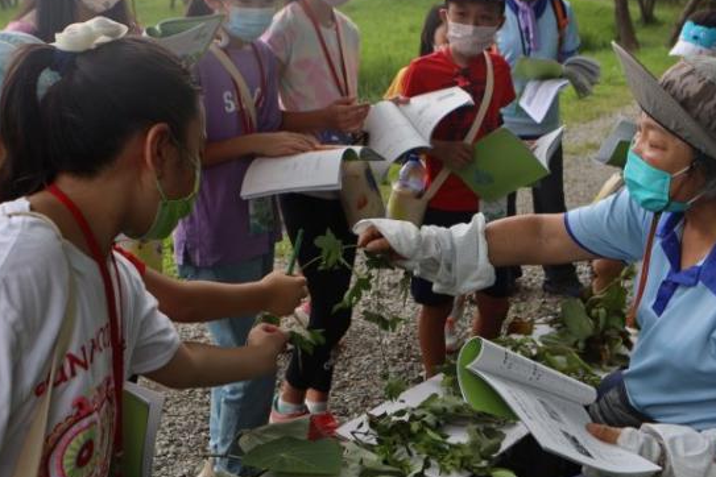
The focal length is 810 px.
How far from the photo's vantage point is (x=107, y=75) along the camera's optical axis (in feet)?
3.64

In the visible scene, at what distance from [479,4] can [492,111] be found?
1.44ft

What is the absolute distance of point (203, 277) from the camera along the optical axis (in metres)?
2.68

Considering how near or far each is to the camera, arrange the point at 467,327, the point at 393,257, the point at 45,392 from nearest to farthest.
1. the point at 45,392
2. the point at 393,257
3. the point at 467,327

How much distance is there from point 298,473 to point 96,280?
2.64 feet

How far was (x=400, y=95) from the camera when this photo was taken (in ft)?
10.5

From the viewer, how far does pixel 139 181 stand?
3.85 feet

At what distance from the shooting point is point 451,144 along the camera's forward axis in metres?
3.09

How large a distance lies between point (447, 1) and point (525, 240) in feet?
4.95

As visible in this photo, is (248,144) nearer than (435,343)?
Yes

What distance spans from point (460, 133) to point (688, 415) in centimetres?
169

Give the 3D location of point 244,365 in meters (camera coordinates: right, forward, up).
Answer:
(-0.24, 1.71, -0.27)

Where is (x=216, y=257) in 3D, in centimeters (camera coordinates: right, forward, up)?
(-45, 261, -6)

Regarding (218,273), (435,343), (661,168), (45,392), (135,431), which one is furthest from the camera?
(435,343)

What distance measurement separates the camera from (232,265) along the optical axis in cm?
267

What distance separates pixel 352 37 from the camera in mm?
3159

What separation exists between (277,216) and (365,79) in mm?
9351

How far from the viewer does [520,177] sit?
2.98 metres

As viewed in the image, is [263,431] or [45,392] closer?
[45,392]

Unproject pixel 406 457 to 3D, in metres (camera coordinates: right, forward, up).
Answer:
(0.12, 1.97, -0.52)

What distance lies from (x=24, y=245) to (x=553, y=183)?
154 inches

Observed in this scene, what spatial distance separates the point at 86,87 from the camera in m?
1.10

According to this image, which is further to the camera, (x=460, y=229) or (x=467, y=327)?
(x=467, y=327)
